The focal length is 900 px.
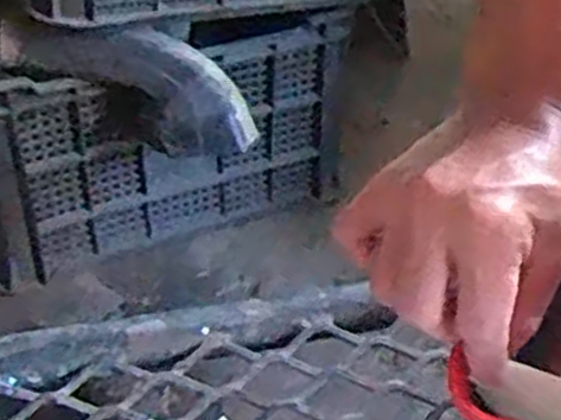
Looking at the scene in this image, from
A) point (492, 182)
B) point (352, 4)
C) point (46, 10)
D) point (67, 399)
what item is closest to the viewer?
point (492, 182)

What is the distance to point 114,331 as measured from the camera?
42.1 cm

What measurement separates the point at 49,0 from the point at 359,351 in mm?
665

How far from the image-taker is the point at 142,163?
117.3 cm

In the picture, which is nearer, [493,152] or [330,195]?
[493,152]

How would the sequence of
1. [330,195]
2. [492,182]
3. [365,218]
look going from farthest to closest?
[330,195], [365,218], [492,182]

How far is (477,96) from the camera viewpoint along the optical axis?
13.59 inches

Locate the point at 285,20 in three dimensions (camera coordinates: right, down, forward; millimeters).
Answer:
(6, -238, 1135)

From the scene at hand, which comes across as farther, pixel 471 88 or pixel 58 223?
pixel 58 223

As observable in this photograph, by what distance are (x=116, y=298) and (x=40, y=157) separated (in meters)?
0.246

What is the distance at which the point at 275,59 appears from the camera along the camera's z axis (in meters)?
1.161

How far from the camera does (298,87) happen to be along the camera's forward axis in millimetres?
1210

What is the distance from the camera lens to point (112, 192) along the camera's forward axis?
1179 mm

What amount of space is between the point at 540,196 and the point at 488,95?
1.78 inches

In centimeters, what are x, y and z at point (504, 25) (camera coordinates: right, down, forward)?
(8.5, -7.0, 33.8)

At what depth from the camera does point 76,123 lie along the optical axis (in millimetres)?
1100

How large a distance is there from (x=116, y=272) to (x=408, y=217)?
94.6cm

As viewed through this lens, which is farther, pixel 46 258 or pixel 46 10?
pixel 46 258

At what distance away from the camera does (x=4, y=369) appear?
1.338 feet

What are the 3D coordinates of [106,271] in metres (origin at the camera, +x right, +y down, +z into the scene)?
(-0.235, 0.083, 1.229)

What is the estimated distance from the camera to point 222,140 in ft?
3.353

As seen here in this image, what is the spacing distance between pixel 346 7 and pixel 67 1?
0.377m

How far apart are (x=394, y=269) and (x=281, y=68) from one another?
865 mm
